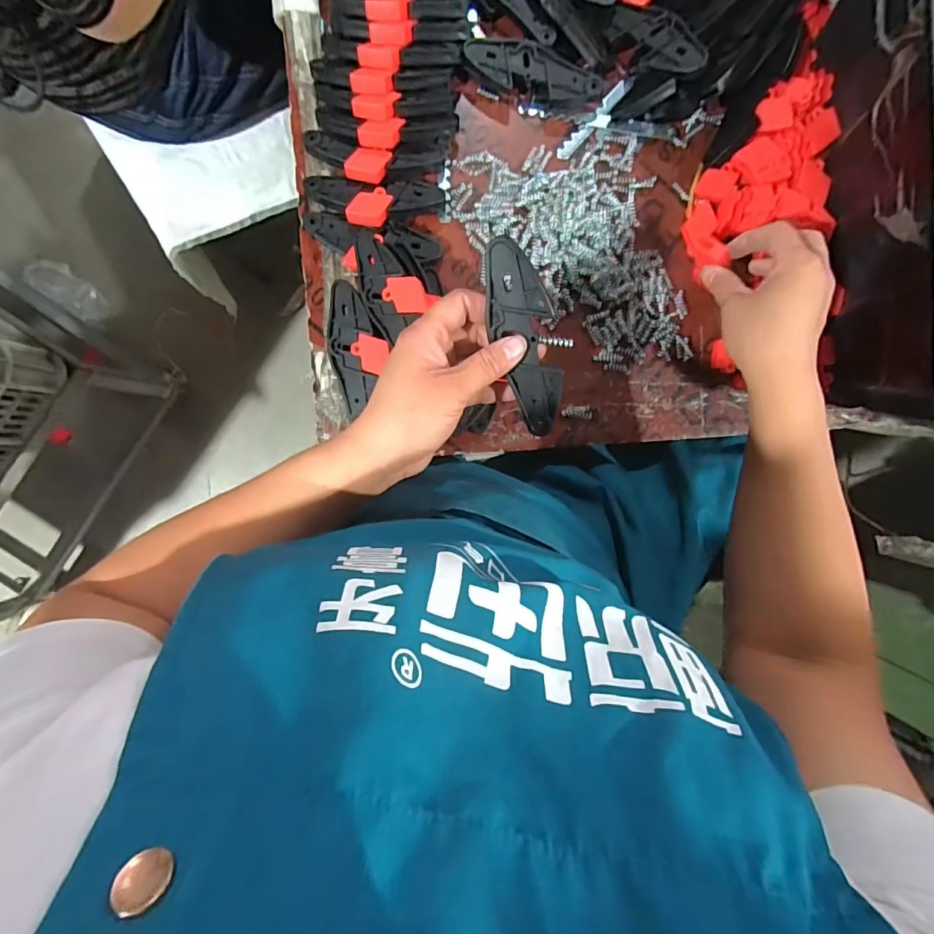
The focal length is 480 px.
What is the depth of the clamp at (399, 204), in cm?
44.5
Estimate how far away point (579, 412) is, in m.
0.47
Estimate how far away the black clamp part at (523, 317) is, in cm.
30.6
